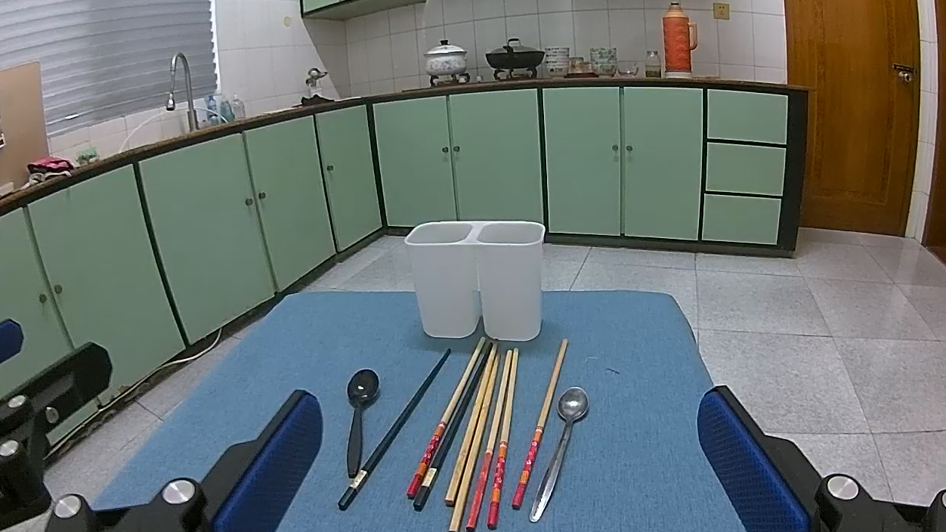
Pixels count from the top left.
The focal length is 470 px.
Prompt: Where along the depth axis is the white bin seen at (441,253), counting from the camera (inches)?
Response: About 19.0 inches.

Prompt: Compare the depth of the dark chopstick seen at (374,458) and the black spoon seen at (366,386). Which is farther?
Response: The more distant is the black spoon.

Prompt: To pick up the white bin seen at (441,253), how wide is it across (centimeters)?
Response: I'd put it at 7.1 centimeters.

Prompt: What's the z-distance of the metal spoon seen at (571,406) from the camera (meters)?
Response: Depth: 0.400 meters.

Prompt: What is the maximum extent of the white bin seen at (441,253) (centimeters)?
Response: I'd put the white bin seen at (441,253) at 13.5 centimeters.

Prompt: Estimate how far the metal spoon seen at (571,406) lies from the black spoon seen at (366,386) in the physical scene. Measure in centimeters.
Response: The distance is about 20.0 centimeters.

